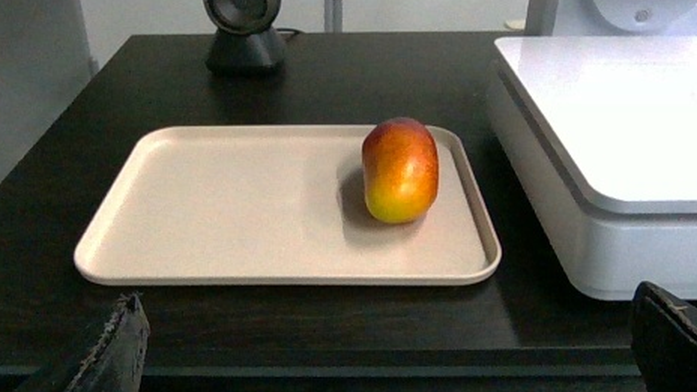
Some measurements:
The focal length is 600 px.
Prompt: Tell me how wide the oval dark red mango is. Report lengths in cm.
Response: 5.7 cm

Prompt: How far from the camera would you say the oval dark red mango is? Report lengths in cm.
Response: 44.6 cm

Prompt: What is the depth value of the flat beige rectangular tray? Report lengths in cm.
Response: 47.5 cm

